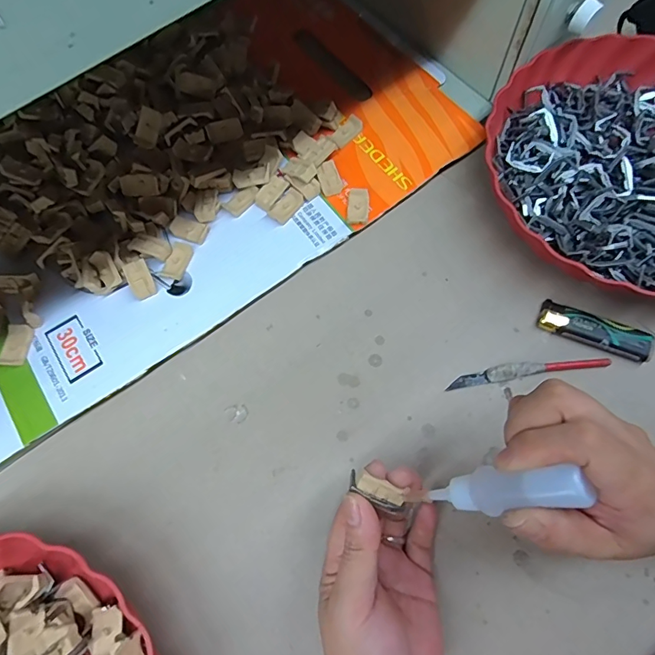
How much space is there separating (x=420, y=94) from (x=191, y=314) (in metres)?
0.288

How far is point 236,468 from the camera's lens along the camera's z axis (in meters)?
0.321

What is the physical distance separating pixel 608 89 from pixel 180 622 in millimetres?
544

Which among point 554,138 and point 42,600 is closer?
point 42,600

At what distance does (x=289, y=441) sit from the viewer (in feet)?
1.068

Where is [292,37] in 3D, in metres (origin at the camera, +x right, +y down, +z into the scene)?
(-0.034, -0.287, 0.440)

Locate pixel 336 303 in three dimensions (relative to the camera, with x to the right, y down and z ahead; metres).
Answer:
(0.007, -0.019, 0.361)

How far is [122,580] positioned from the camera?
29.6 centimetres

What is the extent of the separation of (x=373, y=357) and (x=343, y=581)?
0.158 metres

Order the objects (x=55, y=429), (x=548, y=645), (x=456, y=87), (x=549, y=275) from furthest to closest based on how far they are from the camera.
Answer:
(x=456, y=87), (x=549, y=275), (x=55, y=429), (x=548, y=645)

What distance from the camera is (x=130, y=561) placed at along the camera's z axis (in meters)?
0.301

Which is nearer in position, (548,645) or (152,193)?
(548,645)

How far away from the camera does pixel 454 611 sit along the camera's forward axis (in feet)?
0.927

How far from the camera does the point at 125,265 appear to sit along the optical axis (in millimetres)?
352

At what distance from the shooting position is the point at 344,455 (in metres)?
0.319

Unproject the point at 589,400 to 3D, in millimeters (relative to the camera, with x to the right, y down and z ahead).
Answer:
(118, 33, 201)

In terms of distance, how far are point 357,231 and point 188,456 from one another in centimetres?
21.9

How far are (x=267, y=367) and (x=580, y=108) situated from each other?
1.167ft

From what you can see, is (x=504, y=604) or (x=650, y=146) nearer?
(x=504, y=604)

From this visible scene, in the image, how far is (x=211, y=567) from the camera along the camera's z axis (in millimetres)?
301

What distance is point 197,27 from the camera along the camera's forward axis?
0.437 m

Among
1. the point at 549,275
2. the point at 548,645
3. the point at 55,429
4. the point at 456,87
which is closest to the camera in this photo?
the point at 548,645

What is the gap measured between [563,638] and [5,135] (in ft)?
1.889
